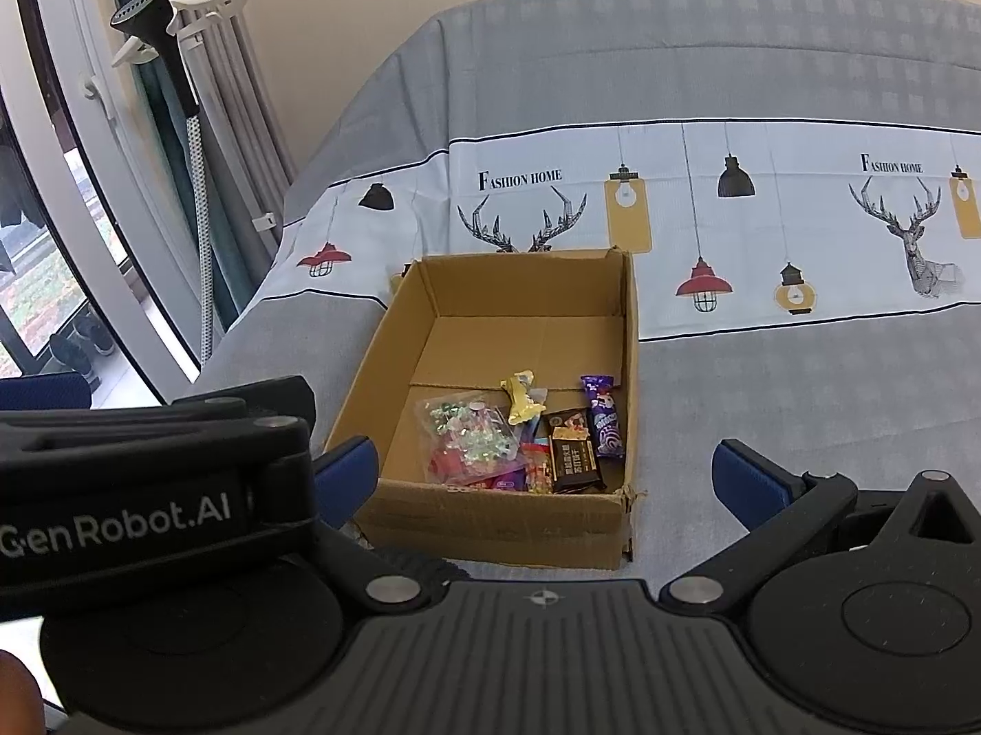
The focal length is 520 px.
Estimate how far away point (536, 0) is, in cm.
73.7
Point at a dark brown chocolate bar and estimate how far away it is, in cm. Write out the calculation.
Pixel: (575, 465)
Edge pixels: (551, 454), (593, 447)
Span in pixels = sqrt((593 - 551)^2 + (454 - 447)^2) = 43 px
True span: about 4.3 cm
Depth = focal length * true span / span in pixels = 520 * 4.3 / 43 = 52.0 cm
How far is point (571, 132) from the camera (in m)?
0.738
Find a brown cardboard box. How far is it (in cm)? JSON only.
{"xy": [468, 322], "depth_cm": 71.1}
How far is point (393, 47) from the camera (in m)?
0.922
